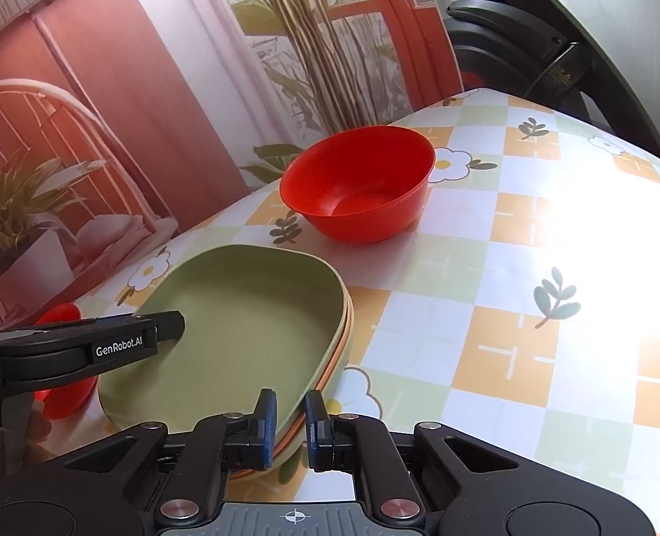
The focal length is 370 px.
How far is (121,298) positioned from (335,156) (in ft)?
0.845

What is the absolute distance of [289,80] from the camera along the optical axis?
18.14 inches

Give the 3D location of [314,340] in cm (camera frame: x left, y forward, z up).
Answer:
(0.8, 18.8, -3.7)

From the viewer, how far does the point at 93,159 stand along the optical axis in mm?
392

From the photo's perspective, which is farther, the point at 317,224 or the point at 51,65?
the point at 51,65

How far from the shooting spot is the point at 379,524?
50 mm

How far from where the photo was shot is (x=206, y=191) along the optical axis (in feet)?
1.644

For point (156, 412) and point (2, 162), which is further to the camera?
point (2, 162)

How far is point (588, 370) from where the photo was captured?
0.167m

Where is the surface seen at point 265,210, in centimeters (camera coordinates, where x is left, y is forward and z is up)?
(6.2, 36.3, 5.7)

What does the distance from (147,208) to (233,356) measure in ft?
1.208

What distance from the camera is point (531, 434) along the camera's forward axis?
0.518 ft

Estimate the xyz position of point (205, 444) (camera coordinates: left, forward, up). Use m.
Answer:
(0.028, 0.074, -0.039)

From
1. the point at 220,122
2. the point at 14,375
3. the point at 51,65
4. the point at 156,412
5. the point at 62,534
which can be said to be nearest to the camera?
the point at 62,534

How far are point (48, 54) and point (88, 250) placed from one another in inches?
11.16

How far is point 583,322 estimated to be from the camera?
0.187 m

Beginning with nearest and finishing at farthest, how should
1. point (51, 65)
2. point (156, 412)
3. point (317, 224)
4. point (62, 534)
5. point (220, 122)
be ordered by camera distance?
point (62, 534)
point (156, 412)
point (317, 224)
point (51, 65)
point (220, 122)

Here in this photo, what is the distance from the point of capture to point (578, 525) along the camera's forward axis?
42mm

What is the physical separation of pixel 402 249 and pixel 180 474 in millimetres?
230

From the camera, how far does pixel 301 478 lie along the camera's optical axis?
0.588 ft

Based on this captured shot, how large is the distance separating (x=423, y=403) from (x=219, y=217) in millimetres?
293

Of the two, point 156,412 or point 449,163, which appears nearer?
point 156,412

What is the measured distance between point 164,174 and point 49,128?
17.3 cm
